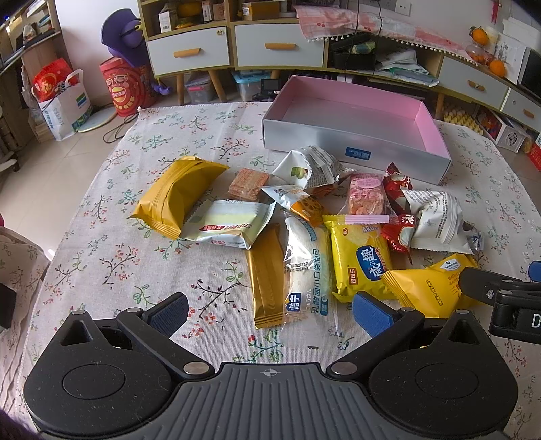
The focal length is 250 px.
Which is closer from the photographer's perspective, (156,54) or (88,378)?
(88,378)

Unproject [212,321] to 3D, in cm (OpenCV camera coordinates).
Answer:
(-4.9, 7.3, 19.9)

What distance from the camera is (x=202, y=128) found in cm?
37.5

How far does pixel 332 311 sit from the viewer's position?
0.20m

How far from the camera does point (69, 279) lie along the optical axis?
22.0 centimetres

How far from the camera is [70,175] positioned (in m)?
0.87

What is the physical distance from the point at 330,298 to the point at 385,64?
1.09 metres

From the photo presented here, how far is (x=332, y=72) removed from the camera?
908 millimetres

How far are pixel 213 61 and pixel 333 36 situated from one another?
50.1 cm

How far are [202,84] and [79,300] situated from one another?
1.10 m

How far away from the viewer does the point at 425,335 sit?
7.9 cm

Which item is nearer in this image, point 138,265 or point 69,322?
point 69,322

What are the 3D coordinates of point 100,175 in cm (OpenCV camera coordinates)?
(-26.8, -9.2, 32.3)

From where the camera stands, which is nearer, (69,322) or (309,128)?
(69,322)

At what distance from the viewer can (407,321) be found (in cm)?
8.2

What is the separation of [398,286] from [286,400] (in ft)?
0.54

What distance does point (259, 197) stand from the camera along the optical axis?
279mm

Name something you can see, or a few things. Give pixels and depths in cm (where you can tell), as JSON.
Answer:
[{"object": "yellow waffle sandwich pack", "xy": [426, 288], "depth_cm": 16.5}, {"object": "clear bread bag", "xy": [306, 271]}, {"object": "big gold pouch", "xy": [172, 200], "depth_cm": 23.5}, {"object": "silver box", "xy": [355, 139], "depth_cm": 27.3}, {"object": "gold stick pack", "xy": [267, 281], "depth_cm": 20.9}, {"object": "yellow cracker bag", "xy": [358, 257], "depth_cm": 20.2}]
